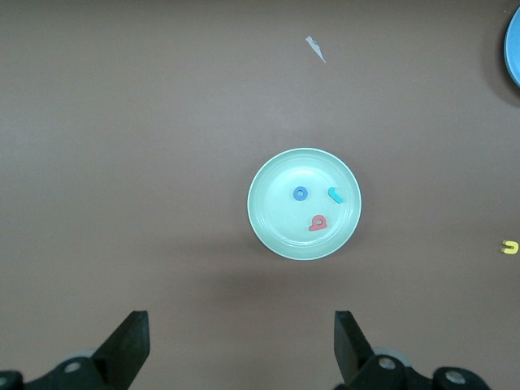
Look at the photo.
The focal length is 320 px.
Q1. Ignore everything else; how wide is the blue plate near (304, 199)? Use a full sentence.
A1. The blue plate near (304, 199) measures 0.196 m across.

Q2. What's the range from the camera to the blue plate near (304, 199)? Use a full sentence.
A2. Along the camera's viewing axis, the blue plate near (304, 199) is 0.565 m out.

